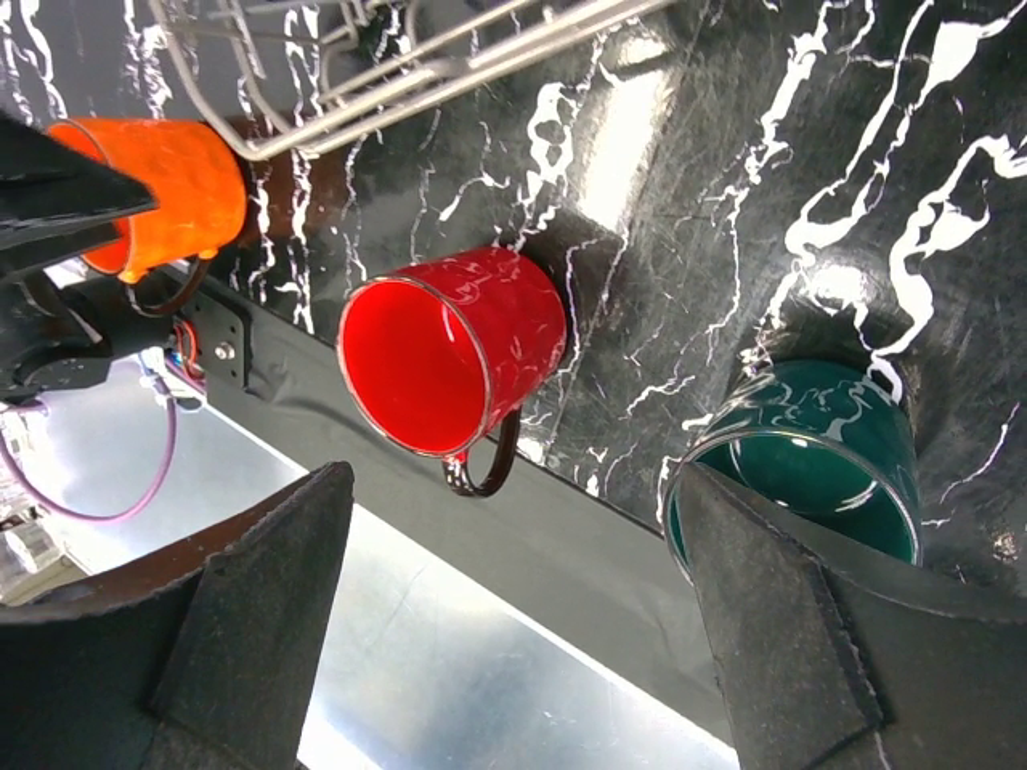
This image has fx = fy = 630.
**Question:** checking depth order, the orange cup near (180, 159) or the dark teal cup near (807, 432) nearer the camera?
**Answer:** the dark teal cup

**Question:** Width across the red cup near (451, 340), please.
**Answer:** around 95 millimetres

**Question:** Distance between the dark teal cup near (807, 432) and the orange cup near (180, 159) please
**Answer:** around 383 millimetres

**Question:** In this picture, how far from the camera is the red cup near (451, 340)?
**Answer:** around 360 millimetres

